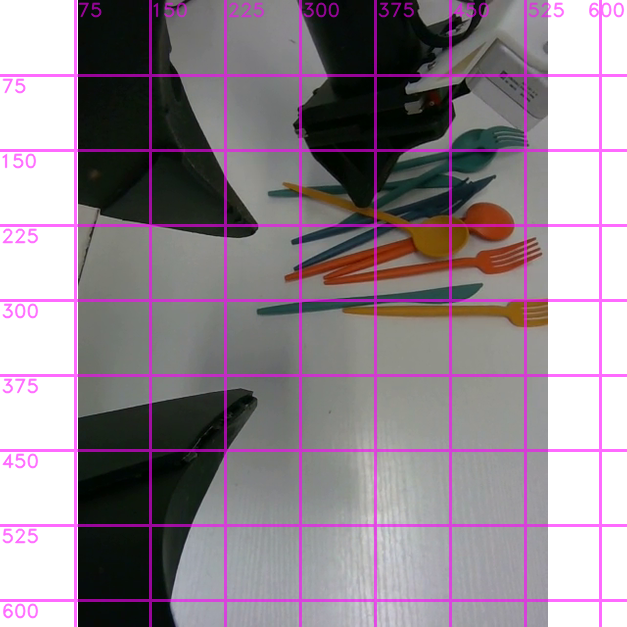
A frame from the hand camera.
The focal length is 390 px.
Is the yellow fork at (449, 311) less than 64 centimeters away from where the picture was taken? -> Yes.
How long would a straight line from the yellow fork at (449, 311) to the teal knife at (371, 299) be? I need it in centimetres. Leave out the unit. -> 6.3
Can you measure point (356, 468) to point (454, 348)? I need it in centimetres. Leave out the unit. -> 11.7
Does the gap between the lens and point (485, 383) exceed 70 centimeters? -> No.
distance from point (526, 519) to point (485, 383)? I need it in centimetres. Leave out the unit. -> 9.1
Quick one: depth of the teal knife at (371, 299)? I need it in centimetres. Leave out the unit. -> 31.9
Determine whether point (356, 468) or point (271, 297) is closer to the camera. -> point (356, 468)
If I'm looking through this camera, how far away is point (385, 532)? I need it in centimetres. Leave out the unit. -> 25.4
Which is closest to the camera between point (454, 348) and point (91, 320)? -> point (454, 348)
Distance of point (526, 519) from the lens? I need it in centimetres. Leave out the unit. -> 24.9
